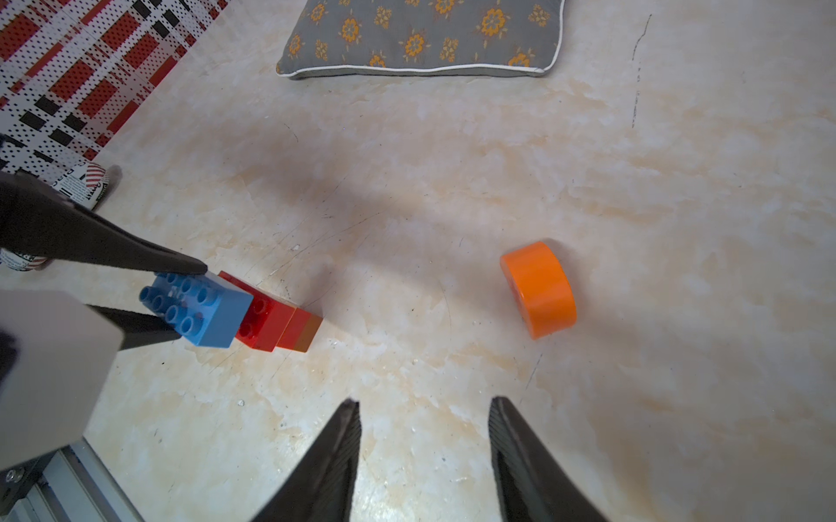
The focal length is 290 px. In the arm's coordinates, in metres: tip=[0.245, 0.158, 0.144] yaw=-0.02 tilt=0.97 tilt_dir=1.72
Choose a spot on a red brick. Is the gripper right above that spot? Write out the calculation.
Red brick: pixel (263, 323)
Spot straight below the gripper: (468, 422)
Error right in the picture ≈ -0.125 m
Error up in the picture ≈ 0.055 m
Picture right, in the arm's axes = (cos(yaw), sin(yaw)) = (cos(-0.02), sin(-0.02)) = (1.000, -0.020)
Picture up, in the arm's axes = (-sin(yaw), cos(yaw)) = (0.020, 1.000)
Move = error right * picture right + error up * picture up = -0.125 * (1.000, -0.020) + 0.055 * (0.020, 1.000) = (-0.124, 0.058) m
Target = tip + move = (0.245, 0.158) + (-0.124, 0.058) = (0.121, 0.216) m
Distance to move = sqrt((-0.124)^2 + 0.058^2) = 0.137 m
Lined up (within 0.02 m)? 0.137 >= 0.02, so no
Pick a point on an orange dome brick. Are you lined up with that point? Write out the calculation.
Orange dome brick: pixel (540, 289)
Spot straight below the gripper: (468, 422)
Error right in the picture ≈ 0.059 m
Error up in the picture ≈ 0.075 m
Picture right, in the arm's axes = (cos(yaw), sin(yaw)) = (cos(-0.02), sin(-0.02)) = (1.000, -0.020)
Picture up, in the arm's axes = (-sin(yaw), cos(yaw)) = (0.020, 1.000)
Move = error right * picture right + error up * picture up = 0.059 * (1.000, -0.020) + 0.075 * (0.020, 1.000) = (0.060, 0.074) m
Target = tip + move = (0.245, 0.158) + (0.060, 0.074) = (0.305, 0.232) m
Distance to move = sqrt(0.060^2 + 0.074^2) = 0.095 m
Lined up (within 0.02 m)? 0.095 >= 0.02, so no
